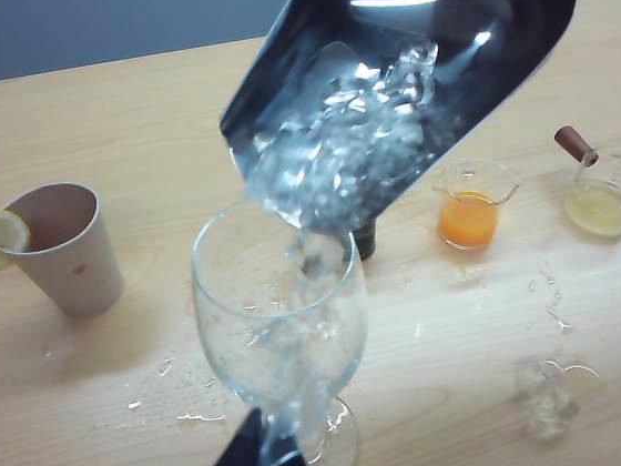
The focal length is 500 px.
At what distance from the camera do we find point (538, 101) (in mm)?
591

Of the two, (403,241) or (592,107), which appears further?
(592,107)

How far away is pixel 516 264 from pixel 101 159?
0.440m

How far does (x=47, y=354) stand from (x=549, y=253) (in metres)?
0.423

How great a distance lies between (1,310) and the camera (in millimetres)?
427

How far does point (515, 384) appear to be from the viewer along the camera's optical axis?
14.22 inches

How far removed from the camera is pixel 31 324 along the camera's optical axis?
416 mm

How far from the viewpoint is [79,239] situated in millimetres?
354

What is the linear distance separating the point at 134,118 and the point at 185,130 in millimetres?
72

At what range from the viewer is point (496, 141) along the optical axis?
546 mm

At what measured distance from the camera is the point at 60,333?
0.409 m

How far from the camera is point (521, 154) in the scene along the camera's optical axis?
0.530 meters

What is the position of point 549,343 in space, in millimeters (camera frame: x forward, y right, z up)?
(382, 181, -83)

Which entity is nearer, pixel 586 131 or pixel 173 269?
pixel 173 269

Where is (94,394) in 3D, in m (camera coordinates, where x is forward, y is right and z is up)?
(0.372, -0.157, -0.118)

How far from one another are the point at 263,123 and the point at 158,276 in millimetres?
273

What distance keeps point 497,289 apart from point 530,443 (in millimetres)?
124

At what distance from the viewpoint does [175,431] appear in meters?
0.351

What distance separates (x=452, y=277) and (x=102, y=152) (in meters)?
0.401

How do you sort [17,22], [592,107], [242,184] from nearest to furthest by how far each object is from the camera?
[242,184] < [592,107] < [17,22]

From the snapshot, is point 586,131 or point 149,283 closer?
point 149,283

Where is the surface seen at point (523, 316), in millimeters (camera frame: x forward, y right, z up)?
(398, 168, -66)

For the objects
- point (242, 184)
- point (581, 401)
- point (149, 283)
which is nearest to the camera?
point (581, 401)
